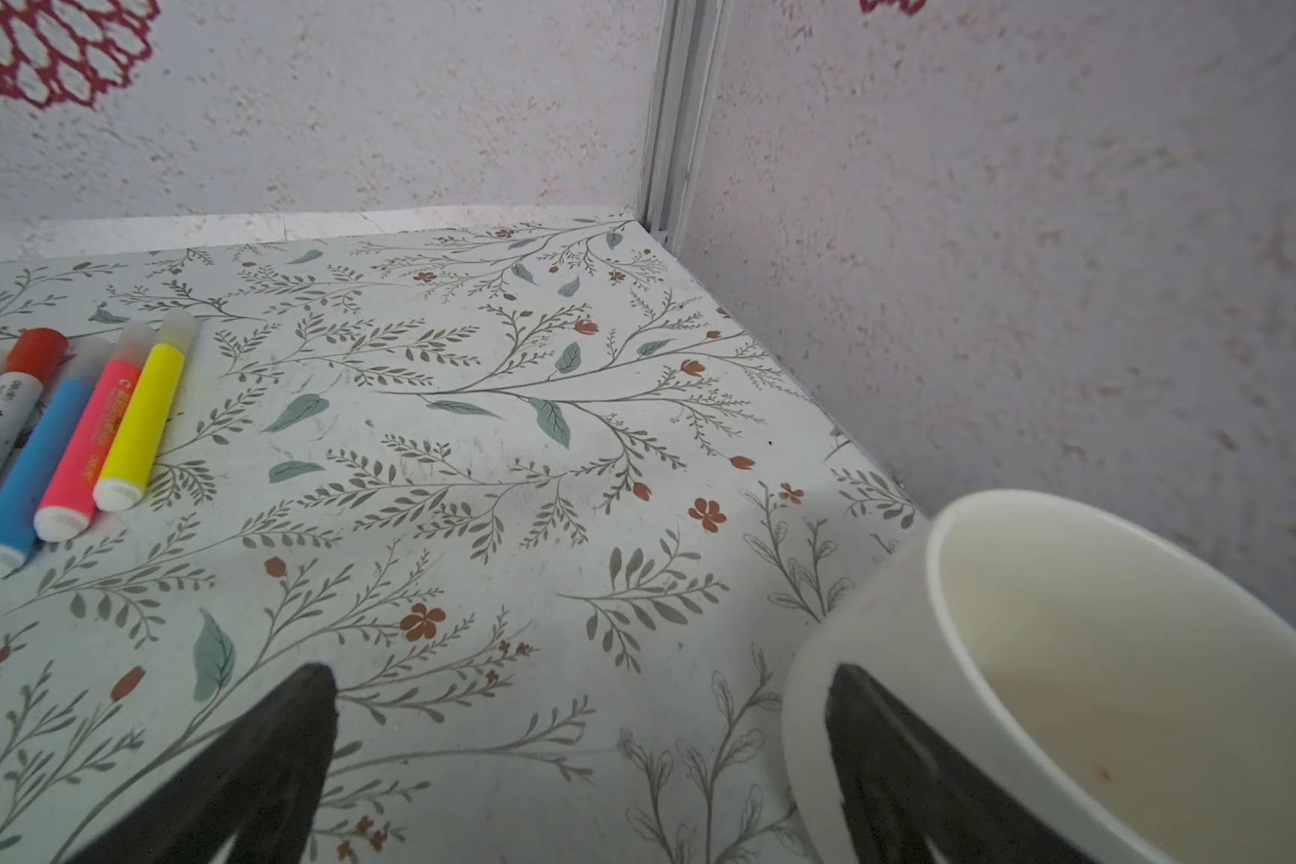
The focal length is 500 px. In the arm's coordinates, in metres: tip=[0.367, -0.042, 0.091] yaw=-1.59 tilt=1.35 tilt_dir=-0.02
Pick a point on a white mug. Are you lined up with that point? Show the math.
White mug: at (1086, 660)
Going straight down, the gripper lands at: (567, 825)
Offset right in the picture ≈ 0.141 m
Offset up in the picture ≈ 0.023 m
Picture right, in the arm's axes = (cos(yaw), sin(yaw)) = (cos(-1.59), sin(-1.59)) = (-0.019, -1.000)
Picture up, in the arm's axes = (-sin(yaw), cos(yaw)) = (1.000, -0.019)
Move = offset right · picture right + offset up · picture up = 0.141 · (-0.019, -1.000) + 0.023 · (1.000, -0.019) = (0.020, -0.141) m
Target = tip + move = (0.367, -0.042) + (0.020, -0.141) = (0.387, -0.183) m
Distance to move = √(0.020² + (-0.141)²) = 0.142 m
Lined up (within 0.02 m)? 0.142 ≥ 0.02, so no
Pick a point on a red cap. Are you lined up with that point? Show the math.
Red cap: at (40, 351)
Going straight down, the gripper lands at: (567, 825)
Offset right in the picture ≈ -0.274 m
Offset up in the picture ≈ 0.177 m
Picture right, in the arm's axes = (cos(yaw), sin(yaw)) = (cos(-1.59), sin(-1.59)) = (-0.019, -1.000)
Picture up, in the arm's axes = (-sin(yaw), cos(yaw)) = (1.000, -0.019)
Move = offset right · picture right + offset up · picture up = -0.274 · (-0.019, -1.000) + 0.177 · (1.000, -0.019) = (0.182, 0.271) m
Target = tip + move = (0.367, -0.042) + (0.182, 0.271) = (0.549, 0.229) m
Distance to move = √(0.182² + 0.271²) = 0.326 m
Lined up (within 0.02 m)? 0.326 ≥ 0.02, so no
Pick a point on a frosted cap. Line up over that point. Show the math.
Frosted cap: at (179, 326)
Going straight down, the gripper lands at: (567, 825)
Offset right in the picture ≈ -0.234 m
Offset up in the picture ≈ 0.220 m
Picture right, in the arm's axes = (cos(yaw), sin(yaw)) = (cos(-1.59), sin(-1.59)) = (-0.019, -1.000)
Picture up, in the arm's axes = (-sin(yaw), cos(yaw)) = (1.000, -0.019)
Move = offset right · picture right + offset up · picture up = -0.234 · (-0.019, -1.000) + 0.220 · (1.000, -0.019) = (0.224, 0.230) m
Target = tip + move = (0.367, -0.042) + (0.224, 0.230) = (0.591, 0.188) m
Distance to move = √(0.224² + 0.230²) = 0.321 m
Already lined up (within 0.02 m)? 0.321 ≥ 0.02, so no
